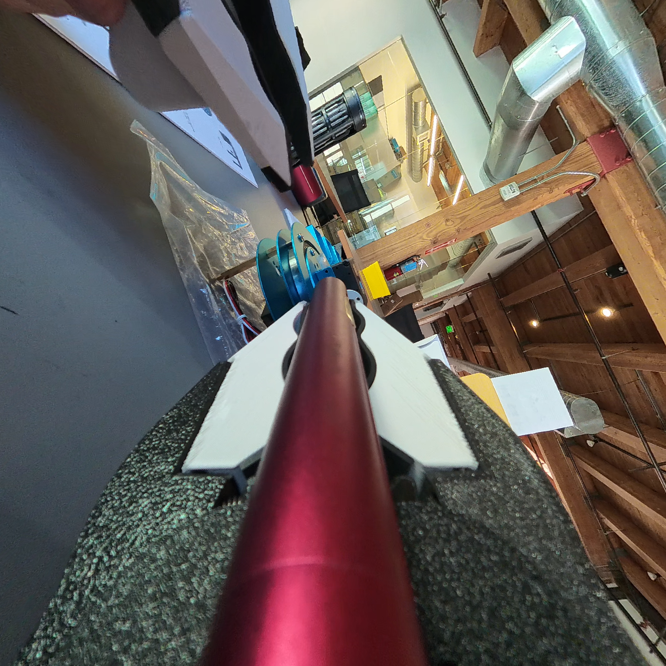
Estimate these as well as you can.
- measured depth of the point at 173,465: 6.3cm
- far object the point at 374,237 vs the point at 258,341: The point at 374,237
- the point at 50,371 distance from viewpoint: 10.1cm
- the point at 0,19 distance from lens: 13.3cm
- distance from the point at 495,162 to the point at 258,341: 423.4cm
